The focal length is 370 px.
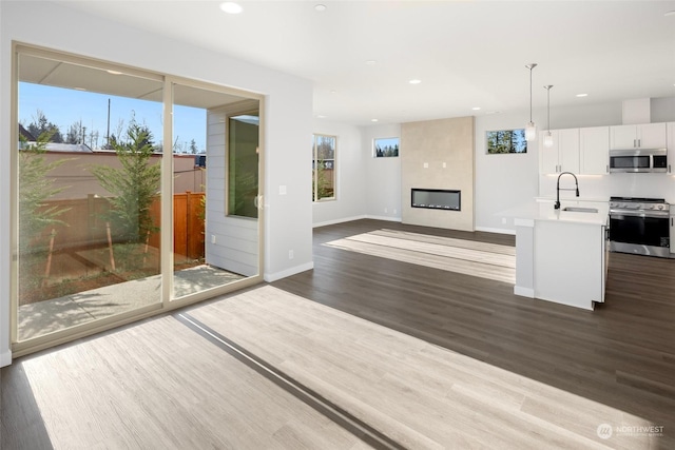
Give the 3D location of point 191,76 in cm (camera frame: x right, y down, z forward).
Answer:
(-147, -150, 372)

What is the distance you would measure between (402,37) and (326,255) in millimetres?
3633

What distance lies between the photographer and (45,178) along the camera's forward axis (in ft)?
9.69

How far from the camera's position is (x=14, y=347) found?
9.12ft

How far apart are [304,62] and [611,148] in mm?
5517

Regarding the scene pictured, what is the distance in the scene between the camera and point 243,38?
3.50m

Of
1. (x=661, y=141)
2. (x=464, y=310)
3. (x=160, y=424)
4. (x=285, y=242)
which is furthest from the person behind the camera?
(x=661, y=141)

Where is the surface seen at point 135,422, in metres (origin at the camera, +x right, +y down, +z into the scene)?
(-1.13, 1.10, 2.07)

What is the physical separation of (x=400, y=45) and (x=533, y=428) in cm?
339

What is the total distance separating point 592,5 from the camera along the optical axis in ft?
9.46

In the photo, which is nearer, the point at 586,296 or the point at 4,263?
the point at 4,263

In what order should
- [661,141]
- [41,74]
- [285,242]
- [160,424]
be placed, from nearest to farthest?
[160,424] < [41,74] < [285,242] < [661,141]

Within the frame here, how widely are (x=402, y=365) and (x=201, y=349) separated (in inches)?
61.3

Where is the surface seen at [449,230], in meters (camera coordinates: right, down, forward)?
(2.67, 0.13, 8.80)

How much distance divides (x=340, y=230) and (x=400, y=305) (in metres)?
4.98

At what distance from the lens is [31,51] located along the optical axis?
9.15ft

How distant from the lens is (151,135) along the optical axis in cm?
357

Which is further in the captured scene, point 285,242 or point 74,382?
point 285,242

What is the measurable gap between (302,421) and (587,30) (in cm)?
398

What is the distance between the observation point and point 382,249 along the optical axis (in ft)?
22.0

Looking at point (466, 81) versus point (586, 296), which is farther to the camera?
point (466, 81)

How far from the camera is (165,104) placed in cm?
361

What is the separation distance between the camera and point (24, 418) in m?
2.09
